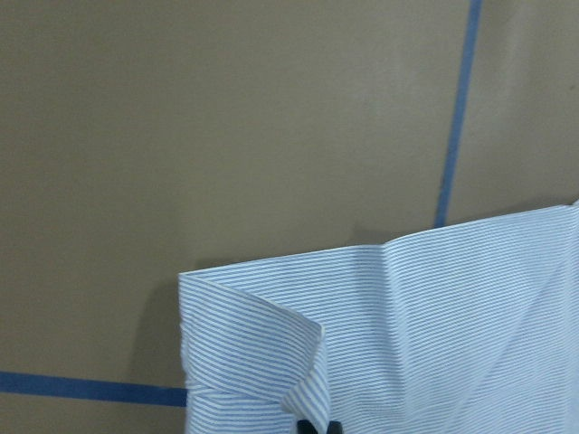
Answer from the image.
> Which one is more distant from the lens: the surface at x=372, y=251 or the surface at x=480, y=199?
the surface at x=480, y=199
> Tell me the distance from the viewpoint to the surface at x=501, y=359. No need to be exact.
307mm
> From the camera's viewpoint, is the surface at x=219, y=113 closer in than the surface at x=379, y=200? Answer yes or no.
yes
> Estimate the camera's range to the surface at x=549, y=14. No need to be exact.
357mm
> What's the z-distance of the surface at x=322, y=73 from the camera? No need to be exact.
275mm
> Please determine how far apart the surface at x=372, y=251 and the surface at x=379, y=200 are. No need to be exact.
37mm
